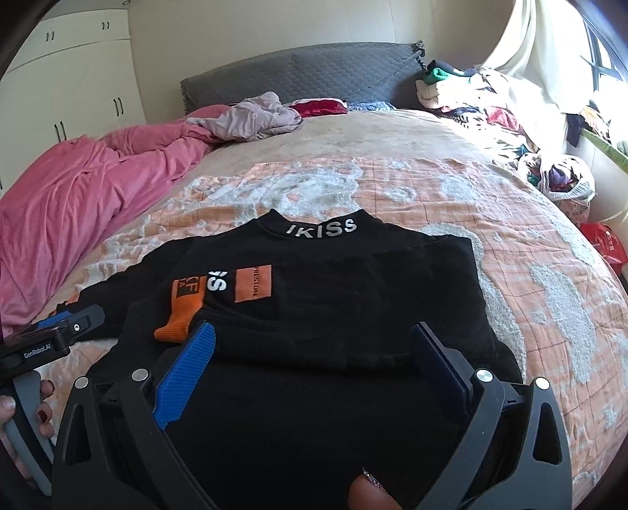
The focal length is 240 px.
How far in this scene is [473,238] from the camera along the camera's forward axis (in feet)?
0.918

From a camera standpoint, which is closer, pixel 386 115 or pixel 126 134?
pixel 126 134

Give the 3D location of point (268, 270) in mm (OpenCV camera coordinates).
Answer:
(-49, 15, 269)

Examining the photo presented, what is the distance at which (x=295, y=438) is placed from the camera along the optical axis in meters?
0.130

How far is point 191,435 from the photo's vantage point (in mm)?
127

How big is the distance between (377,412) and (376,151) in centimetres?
65.6

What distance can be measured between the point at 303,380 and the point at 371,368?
0.054 metres

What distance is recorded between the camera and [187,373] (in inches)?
3.12

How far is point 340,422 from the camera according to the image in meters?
0.138

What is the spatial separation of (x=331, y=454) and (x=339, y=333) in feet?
0.341

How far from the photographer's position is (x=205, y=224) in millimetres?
406

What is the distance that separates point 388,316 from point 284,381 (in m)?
0.108

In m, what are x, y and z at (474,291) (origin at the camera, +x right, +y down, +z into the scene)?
(0.159, 0.034, 0.197)

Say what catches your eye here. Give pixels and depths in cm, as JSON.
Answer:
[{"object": "sweater", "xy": [333, 298], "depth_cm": 23.2}, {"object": "grey headboard", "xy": [314, 75], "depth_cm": 152.3}, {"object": "orange-and-white blanket", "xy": [451, 203], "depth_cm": 35.3}]

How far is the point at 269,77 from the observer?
1570mm

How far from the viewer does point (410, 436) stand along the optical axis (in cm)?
12.1

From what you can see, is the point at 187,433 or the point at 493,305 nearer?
the point at 187,433

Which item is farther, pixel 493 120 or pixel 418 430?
pixel 493 120
